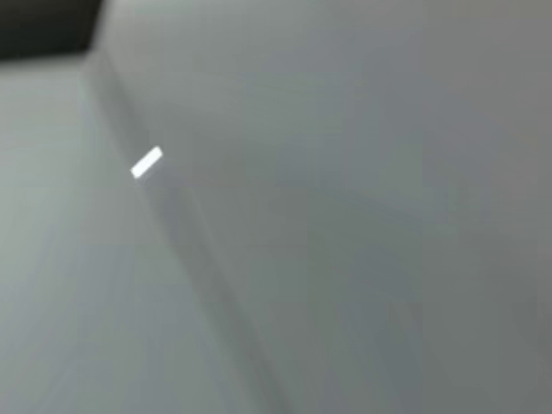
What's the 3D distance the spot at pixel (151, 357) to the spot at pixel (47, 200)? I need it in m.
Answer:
~0.179 metres.
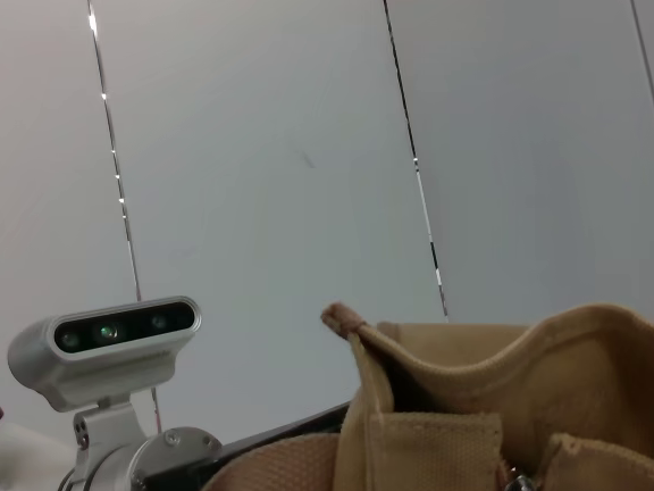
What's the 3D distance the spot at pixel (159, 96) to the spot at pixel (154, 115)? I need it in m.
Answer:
~0.024 metres.
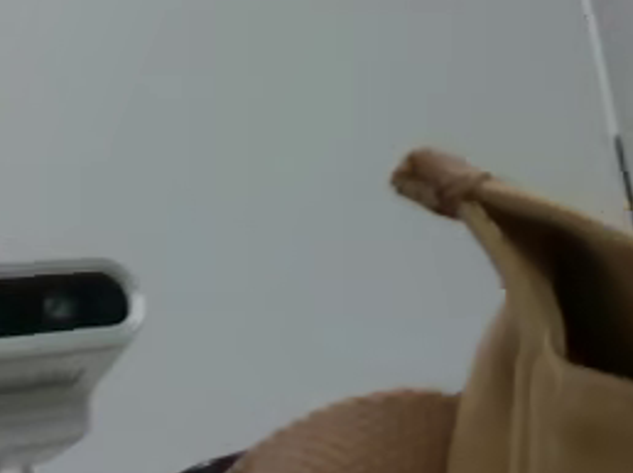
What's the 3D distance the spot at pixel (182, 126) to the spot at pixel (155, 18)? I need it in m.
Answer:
~0.064 metres.
